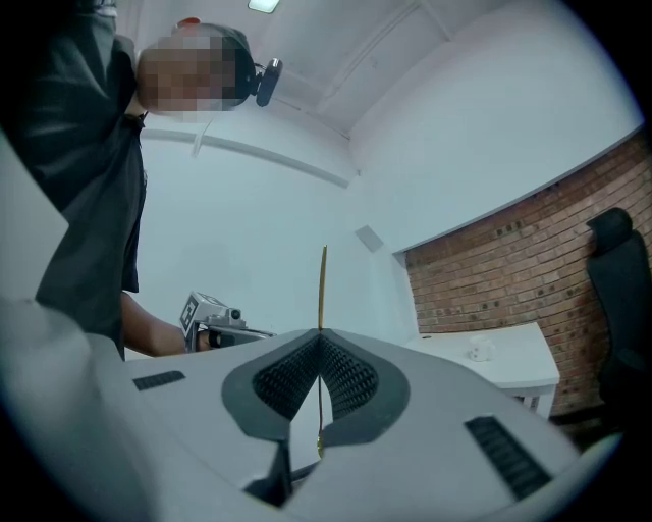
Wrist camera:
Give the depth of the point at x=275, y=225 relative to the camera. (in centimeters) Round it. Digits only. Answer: 91
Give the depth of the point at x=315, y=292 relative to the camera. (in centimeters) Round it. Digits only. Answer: 89
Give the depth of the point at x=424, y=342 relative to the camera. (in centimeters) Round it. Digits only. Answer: 81
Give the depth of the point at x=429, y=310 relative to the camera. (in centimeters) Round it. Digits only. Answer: 97
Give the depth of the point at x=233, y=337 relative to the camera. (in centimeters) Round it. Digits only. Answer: 19
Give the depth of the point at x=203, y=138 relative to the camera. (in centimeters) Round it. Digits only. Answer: 83
